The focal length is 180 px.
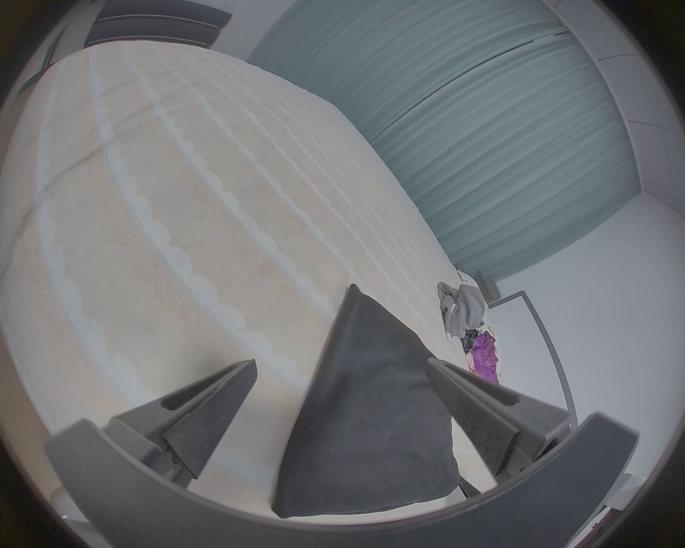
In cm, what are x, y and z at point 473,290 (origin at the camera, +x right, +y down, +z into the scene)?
(43.0, 5.2, 52.1)

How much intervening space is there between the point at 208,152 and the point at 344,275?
222 mm

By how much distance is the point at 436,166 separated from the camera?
3.920ft

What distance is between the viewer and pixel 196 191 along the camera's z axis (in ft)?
0.43

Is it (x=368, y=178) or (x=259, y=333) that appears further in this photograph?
(x=368, y=178)

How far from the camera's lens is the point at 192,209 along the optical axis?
126mm

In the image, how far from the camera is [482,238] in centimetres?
133.4

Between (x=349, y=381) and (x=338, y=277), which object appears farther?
(x=338, y=277)

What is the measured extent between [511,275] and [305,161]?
1987mm

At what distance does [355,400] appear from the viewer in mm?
145

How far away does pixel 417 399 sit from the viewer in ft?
0.68

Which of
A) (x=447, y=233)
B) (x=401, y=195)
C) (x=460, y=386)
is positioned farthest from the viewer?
(x=447, y=233)

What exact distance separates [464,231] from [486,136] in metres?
0.78

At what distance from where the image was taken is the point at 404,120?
42.85 inches

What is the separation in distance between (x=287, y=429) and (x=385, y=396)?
0.11 m

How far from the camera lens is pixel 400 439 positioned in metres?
0.16

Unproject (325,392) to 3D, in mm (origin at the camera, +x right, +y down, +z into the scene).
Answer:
(-13, 94, 131)

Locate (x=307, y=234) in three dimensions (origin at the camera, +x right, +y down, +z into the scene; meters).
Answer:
(-0.042, -0.048, 0.220)

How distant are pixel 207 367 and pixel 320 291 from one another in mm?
126

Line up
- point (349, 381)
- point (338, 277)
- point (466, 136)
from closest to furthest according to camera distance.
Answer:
point (349, 381) → point (338, 277) → point (466, 136)

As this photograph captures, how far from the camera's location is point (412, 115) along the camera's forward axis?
104.6 cm

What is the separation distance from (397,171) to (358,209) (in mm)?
1244

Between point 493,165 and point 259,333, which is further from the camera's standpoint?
point 493,165
